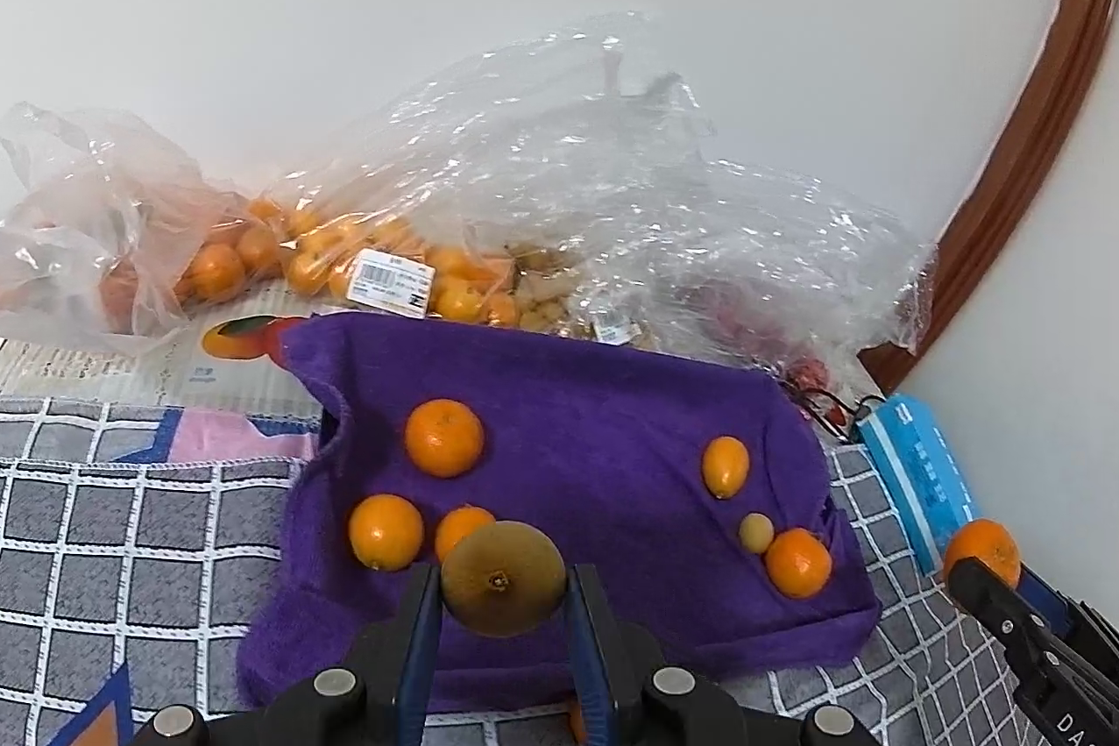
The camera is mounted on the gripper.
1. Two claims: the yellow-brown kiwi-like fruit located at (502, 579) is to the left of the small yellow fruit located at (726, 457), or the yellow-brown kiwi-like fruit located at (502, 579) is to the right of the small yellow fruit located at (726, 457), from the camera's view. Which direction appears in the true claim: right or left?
Left.
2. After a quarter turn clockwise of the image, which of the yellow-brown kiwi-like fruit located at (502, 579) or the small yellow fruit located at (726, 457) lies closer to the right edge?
The small yellow fruit.
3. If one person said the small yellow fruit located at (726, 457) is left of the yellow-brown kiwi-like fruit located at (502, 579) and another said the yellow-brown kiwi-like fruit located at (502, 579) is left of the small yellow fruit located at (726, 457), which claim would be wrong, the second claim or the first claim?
The first claim.
